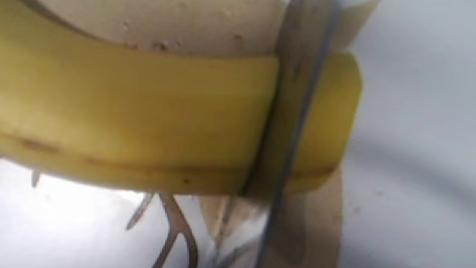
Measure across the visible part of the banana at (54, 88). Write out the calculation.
Real size ≈ 2.9 cm
Edges: (33, 166), (71, 30)
Size in pixels = √((71 - 33)² + (166 - 30)²) = 141 px
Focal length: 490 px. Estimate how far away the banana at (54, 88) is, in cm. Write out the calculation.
Distance = focal length × real size / size in pixels = 490 × 2.9 / 141 = 10.1 cm
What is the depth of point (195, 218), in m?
0.131
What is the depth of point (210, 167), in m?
0.099
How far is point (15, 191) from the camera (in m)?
0.128
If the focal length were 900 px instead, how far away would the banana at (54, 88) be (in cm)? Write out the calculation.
Distance = focal length × real size / size in pixels = 900 × 2.9 / 141 = 18.5 cm
